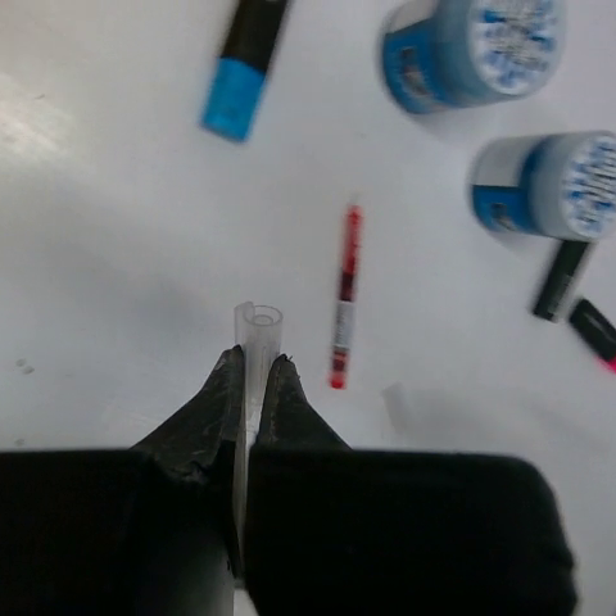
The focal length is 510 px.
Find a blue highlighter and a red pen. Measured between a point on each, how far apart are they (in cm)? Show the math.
Blue highlighter: pixel (245, 60), depth ≈ 24.4 cm
Red pen: pixel (345, 313), depth ≈ 31.4 cm
Offset in the image plane ≈ 13.6 cm
Depth offset = 31.4 - 24.4 = 7.0 cm
Distance = sqrt(offset in the image plane^2 + depth offset^2) = sqrt(13.6^2 + 7.0^2) = 15.3 cm
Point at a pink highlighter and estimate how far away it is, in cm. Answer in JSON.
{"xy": [590, 324], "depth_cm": 41.6}
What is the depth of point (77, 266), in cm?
24.6
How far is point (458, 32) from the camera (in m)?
0.236
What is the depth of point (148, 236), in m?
0.258
